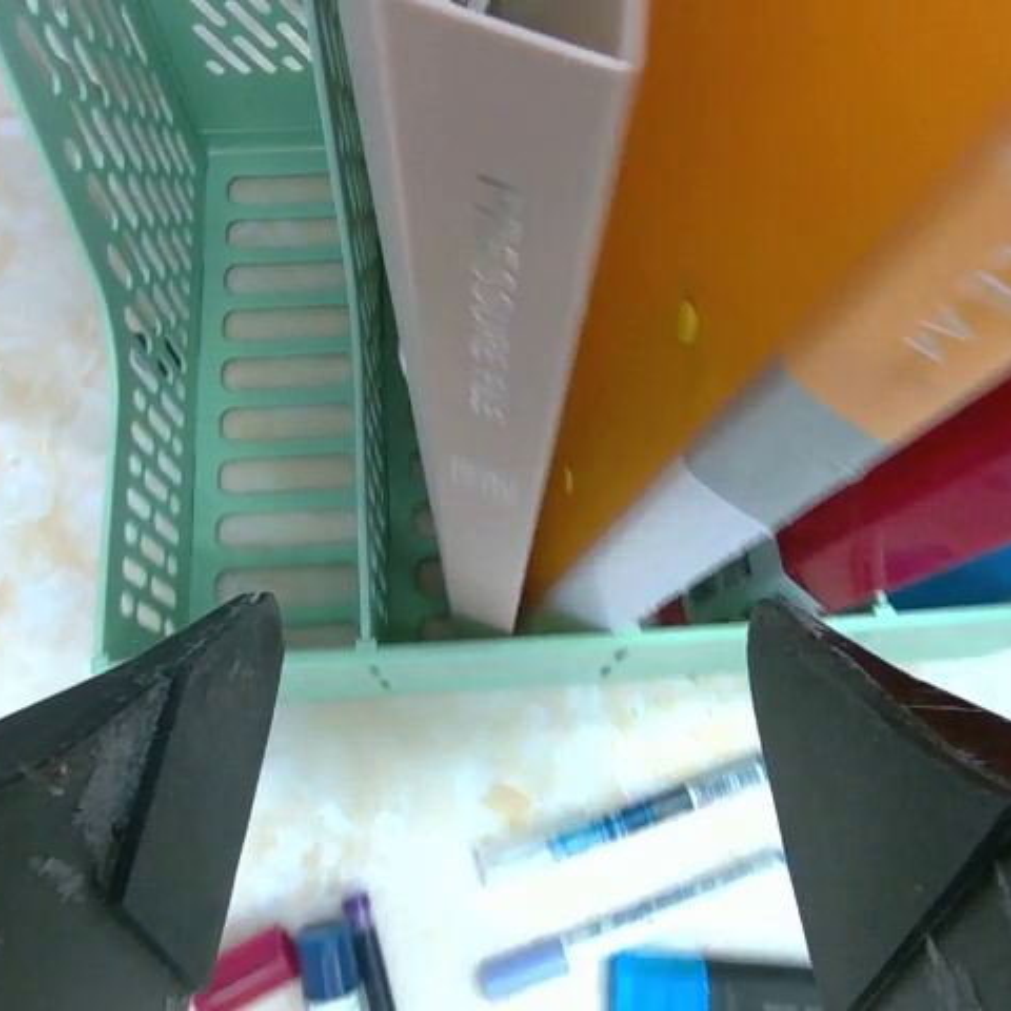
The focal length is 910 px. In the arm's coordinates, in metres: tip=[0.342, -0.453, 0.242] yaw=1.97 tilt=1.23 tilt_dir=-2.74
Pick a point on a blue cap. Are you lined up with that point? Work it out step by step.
Blue cap: pixel (327, 957)
Where the gripper would land, going straight down: (511, 755)
Offset right in the picture ≈ -0.063 m
Offset up in the picture ≈ -0.070 m
Picture right, in the arm's axes = (cos(yaw), sin(yaw)) = (cos(1.97), sin(1.97)) = (-0.389, 0.921)
Picture up, in the arm's axes = (-sin(yaw), cos(yaw)) = (-0.921, -0.389)
Move = offset right × picture right + offset up × picture up = -0.063 × (-0.389, 0.921) + (-0.070) × (-0.921, -0.389) = (0.089, -0.031) m
New position = tip + move = (0.342, -0.453) + (0.089, -0.031) = (0.431, -0.484) m
Distance to move = √(0.089² + (-0.031)²) = 0.094 m
Lined up (within 0.02 m)? 0.094 ≥ 0.02, so no
